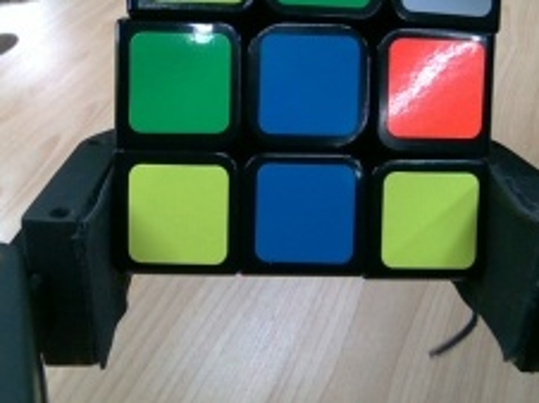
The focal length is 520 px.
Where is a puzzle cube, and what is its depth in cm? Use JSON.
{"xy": [308, 87], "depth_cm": 8.3}
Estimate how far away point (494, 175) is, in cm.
8.4
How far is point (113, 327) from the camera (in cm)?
8.5
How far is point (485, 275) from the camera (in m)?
0.085
